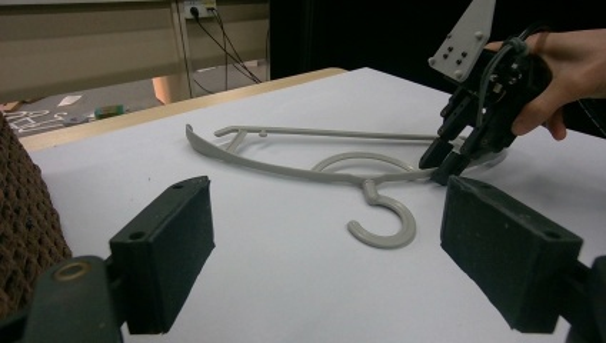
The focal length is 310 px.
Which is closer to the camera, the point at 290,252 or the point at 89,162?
the point at 290,252

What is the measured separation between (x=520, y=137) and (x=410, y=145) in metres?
0.17

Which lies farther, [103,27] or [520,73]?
[103,27]

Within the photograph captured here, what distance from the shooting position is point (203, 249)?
92 millimetres

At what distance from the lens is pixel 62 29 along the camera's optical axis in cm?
124.7

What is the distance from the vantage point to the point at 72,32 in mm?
1268

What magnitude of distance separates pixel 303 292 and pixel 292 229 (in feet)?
0.21

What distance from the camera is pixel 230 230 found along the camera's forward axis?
0.885 feet

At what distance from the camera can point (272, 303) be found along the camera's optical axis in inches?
8.47

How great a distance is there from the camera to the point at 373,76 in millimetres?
651

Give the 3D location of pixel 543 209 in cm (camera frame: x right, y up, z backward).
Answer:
(24.9, -4.0, -31.5)

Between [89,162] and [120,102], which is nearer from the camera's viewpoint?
[89,162]

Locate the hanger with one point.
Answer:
(322,170)

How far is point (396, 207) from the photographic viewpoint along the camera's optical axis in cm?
29.5

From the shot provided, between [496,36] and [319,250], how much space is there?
37.65 inches

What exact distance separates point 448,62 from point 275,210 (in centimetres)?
21.8

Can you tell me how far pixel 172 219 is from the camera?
2.88 inches

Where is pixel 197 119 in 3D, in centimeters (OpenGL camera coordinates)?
(-15.0, 7.5, -44.8)
